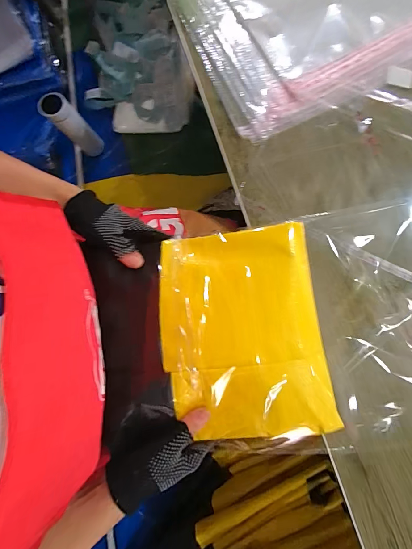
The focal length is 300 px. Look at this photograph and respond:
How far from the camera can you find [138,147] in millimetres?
929

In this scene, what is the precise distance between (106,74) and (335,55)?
2.676ft

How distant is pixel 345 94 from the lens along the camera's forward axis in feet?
1.317

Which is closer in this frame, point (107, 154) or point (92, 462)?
point (92, 462)

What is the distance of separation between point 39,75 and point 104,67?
211 mm

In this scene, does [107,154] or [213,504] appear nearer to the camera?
[213,504]

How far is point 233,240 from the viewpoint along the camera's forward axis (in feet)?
1.158

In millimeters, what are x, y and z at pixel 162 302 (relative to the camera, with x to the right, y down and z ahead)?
(-44, 25, 351)

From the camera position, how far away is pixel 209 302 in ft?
1.158

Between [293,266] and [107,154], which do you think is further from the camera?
[107,154]

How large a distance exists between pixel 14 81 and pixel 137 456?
100.1 centimetres

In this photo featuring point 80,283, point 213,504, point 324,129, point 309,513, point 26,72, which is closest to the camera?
point 80,283

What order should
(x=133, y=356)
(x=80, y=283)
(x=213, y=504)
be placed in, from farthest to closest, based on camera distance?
(x=213, y=504)
(x=133, y=356)
(x=80, y=283)

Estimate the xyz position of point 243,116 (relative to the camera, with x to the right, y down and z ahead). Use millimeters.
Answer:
(60, -243, 415)

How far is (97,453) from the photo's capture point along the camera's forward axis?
33.7cm

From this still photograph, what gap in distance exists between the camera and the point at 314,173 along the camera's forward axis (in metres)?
0.390

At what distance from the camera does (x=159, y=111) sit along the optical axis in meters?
0.912

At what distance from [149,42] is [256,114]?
2.436 ft

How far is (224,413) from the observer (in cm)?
35.2

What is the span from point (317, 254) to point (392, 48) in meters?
0.355

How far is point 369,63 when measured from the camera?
39.5cm

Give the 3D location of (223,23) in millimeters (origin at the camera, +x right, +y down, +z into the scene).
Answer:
(30, -415, 427)

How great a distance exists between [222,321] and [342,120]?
0.343 m
